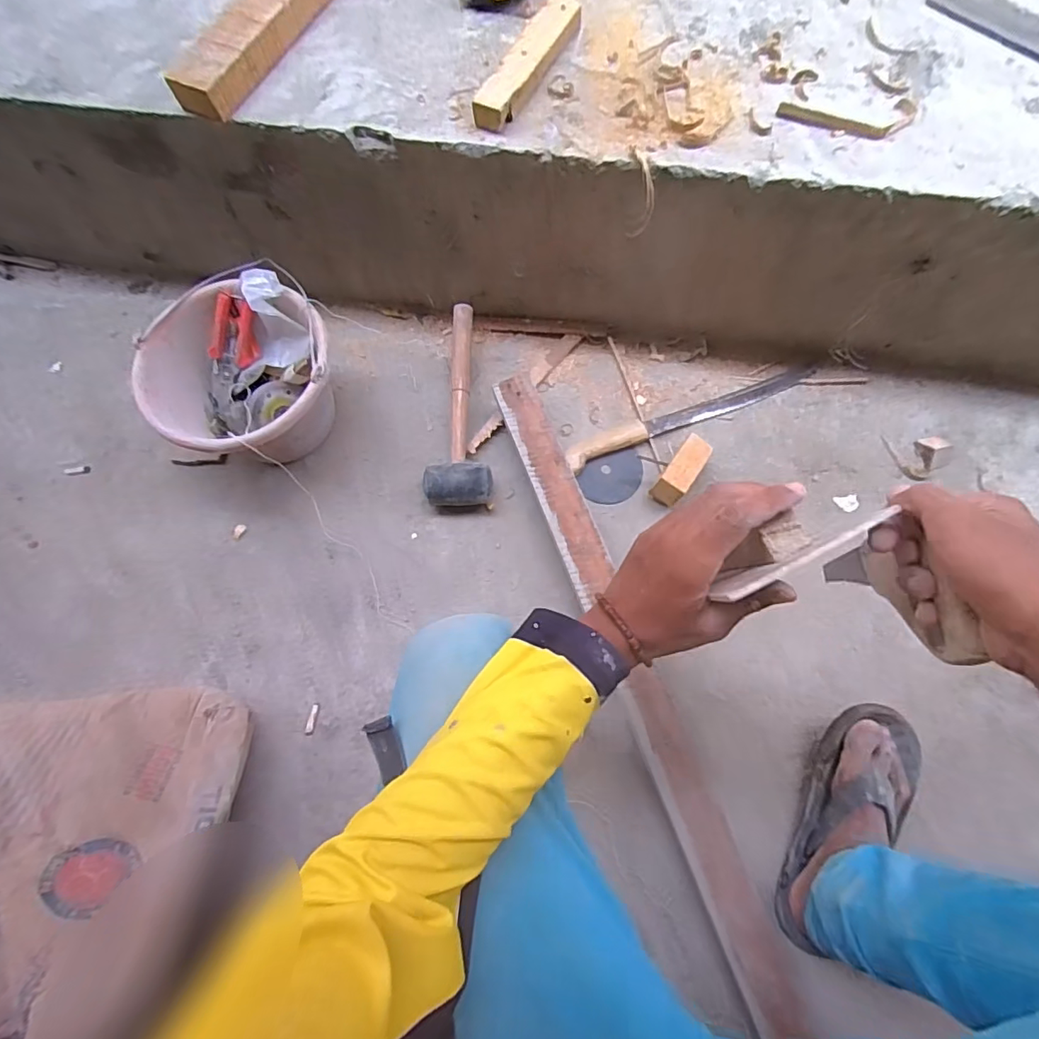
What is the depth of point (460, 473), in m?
0.745
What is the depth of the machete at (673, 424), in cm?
78.6
